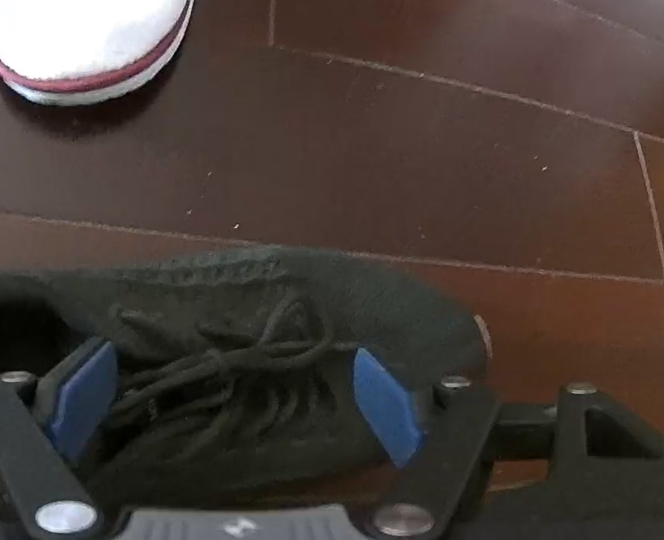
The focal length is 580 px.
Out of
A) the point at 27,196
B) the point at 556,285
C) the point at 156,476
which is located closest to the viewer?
the point at 156,476

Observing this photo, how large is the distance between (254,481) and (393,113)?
212mm

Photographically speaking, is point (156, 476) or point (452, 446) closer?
point (452, 446)

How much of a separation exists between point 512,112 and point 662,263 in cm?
15.4

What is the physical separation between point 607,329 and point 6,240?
0.333 metres

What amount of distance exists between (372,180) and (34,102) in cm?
17.4

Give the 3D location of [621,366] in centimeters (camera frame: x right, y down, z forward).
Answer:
(18.0, 6.2, 31.9)

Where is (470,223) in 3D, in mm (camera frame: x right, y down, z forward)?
(76, -24, 307)

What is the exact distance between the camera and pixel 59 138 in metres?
0.246

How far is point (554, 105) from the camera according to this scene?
36.0 centimetres

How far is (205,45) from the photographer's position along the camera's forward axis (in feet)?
0.937

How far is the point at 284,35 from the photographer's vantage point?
0.998 ft

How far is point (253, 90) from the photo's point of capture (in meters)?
0.287

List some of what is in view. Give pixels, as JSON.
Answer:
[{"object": "black knit sneaker", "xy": [232, 319]}]

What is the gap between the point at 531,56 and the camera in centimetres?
36.8

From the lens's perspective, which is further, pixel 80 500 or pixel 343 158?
pixel 343 158

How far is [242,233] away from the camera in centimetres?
26.3

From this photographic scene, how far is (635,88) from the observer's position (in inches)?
15.91
